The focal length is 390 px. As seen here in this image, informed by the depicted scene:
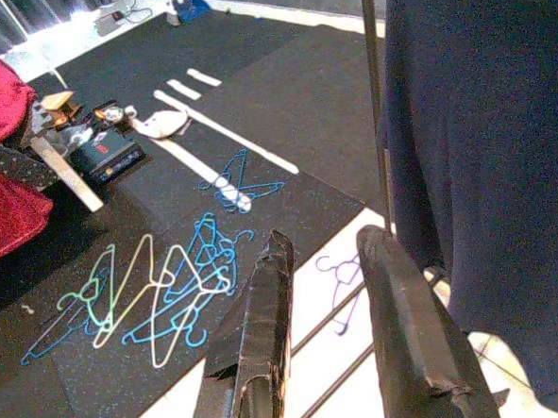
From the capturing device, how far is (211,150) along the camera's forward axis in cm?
143.7

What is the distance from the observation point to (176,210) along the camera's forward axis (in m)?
1.256

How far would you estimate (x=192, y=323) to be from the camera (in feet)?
3.134

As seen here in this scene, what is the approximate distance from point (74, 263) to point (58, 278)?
0.060 metres

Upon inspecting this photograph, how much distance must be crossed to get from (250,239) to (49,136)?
1.188 meters

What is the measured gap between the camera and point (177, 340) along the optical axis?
93.3cm

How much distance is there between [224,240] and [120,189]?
21.20 inches

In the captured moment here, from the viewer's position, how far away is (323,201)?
1.120 meters

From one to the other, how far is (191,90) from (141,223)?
32.12 inches

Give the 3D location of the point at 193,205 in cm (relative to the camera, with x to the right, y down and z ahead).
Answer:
(-27.2, -1.1, 125.4)

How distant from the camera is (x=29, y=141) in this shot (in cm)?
103.8

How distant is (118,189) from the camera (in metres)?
1.421

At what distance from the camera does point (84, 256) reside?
48.04 inches

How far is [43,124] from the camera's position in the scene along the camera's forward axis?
1.061 meters

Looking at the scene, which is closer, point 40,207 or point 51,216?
point 40,207

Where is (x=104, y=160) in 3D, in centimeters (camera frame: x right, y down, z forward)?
(-63.2, -17.4, 143.4)

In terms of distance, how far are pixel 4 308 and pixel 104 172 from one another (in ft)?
1.748

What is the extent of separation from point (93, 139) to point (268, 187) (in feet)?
3.035

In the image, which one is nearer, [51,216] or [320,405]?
[320,405]

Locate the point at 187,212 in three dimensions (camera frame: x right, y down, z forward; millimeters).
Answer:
(-285, 13, 1235)

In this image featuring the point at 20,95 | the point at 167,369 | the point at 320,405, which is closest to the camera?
the point at 320,405

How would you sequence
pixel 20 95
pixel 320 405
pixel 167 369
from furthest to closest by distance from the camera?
pixel 20 95 > pixel 167 369 > pixel 320 405

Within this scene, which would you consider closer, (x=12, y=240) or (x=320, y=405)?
(x=320, y=405)
